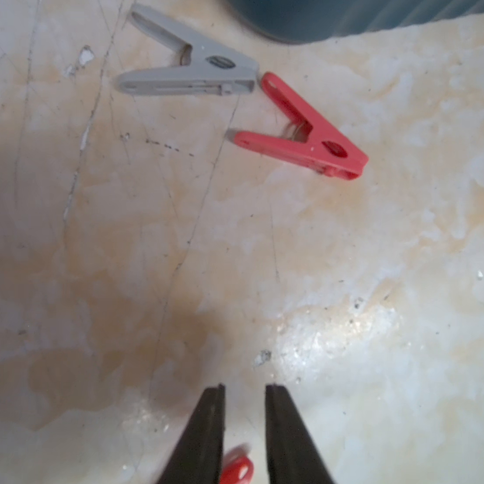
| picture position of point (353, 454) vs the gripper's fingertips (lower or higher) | lower |
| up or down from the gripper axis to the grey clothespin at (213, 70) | up |
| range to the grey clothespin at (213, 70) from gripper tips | 11.5 cm |
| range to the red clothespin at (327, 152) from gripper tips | 9.3 cm |
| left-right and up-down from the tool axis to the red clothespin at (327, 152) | 3.5 cm to the right, 6.2 cm up |
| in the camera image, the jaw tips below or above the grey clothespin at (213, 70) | below |
